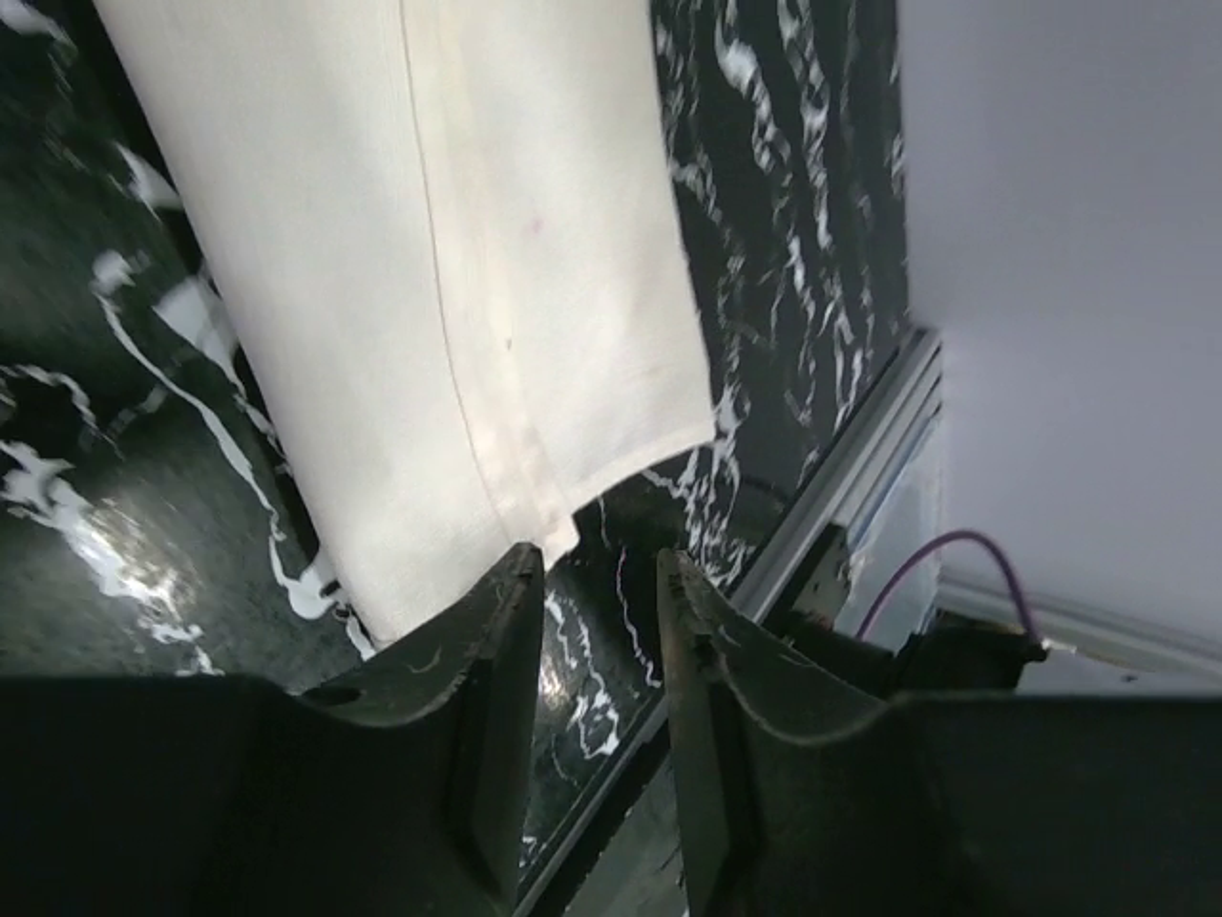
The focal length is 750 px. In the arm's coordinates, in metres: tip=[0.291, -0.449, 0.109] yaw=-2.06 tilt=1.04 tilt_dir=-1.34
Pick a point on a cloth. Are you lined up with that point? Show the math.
Cloth: pixel (422, 182)
Spot straight below the gripper: (348, 481)
Offset right in the image ≈ 0.029 m
Offset up in the image ≈ 0.079 m
Image right, in the arm's axes = (cos(yaw), sin(yaw)) = (cos(-2.06), sin(-2.06)) = (-0.470, -0.883)
Image up, in the arm's axes = (-sin(yaw), cos(yaw)) = (0.883, -0.470)
Move = offset right * image right + offset up * image up = 0.029 * (-0.470, -0.883) + 0.079 * (0.883, -0.470) = (0.056, -0.063) m
Goal = tip + move = (0.291, -0.449) + (0.056, -0.063) = (0.347, -0.512) m
Distance to move = sqrt(0.056^2 + (-0.063)^2) = 0.084 m
Lined up (within 0.02 m)? 0.084 >= 0.02, so no
